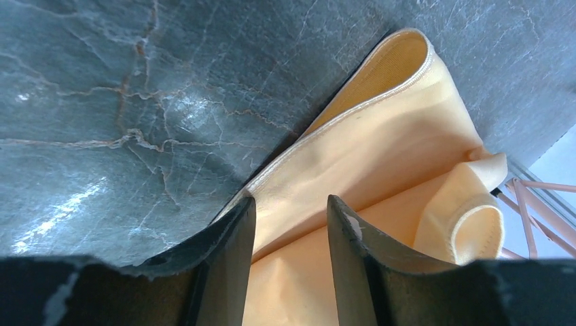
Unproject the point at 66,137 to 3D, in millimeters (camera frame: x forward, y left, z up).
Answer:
(77, 60, 7)

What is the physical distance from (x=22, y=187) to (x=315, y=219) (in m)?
0.159

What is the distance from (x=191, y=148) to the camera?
0.103 metres

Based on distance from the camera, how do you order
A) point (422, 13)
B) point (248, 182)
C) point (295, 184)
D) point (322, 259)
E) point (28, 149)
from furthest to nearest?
point (322, 259)
point (295, 184)
point (248, 182)
point (422, 13)
point (28, 149)

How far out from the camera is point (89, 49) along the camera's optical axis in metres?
0.064

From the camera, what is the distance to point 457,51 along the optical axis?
144mm

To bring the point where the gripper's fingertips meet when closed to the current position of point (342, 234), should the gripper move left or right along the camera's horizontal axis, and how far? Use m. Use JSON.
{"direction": "right", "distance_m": 0.018}

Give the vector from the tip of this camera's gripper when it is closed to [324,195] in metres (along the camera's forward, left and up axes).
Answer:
(0.040, -0.022, -0.002)

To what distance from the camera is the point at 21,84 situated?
0.063 meters

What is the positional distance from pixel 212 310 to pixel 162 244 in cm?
8.3

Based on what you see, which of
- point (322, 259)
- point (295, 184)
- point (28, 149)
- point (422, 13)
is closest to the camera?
point (28, 149)

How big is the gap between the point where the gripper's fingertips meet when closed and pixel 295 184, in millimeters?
13

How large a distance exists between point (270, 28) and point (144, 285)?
0.071 metres

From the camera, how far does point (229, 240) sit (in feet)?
0.290

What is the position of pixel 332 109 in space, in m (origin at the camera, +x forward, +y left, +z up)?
(0.126, -0.017, 0.023)

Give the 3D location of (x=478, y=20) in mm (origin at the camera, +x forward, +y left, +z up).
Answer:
(132, -84, 65)

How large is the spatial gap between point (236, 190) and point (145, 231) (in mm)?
42

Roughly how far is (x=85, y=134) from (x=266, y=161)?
0.229 ft

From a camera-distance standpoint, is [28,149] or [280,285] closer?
[28,149]

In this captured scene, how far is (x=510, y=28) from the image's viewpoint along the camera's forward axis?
0.502 feet

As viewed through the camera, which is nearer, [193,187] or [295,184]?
[193,187]

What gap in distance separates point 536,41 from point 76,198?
25.4 cm

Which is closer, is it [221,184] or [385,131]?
[221,184]

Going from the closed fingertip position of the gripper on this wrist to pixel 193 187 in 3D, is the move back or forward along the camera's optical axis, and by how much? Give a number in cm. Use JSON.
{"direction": "back", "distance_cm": 2.9}

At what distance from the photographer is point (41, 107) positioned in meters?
0.068

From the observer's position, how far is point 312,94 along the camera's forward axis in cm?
11.4

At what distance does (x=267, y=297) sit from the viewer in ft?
0.653
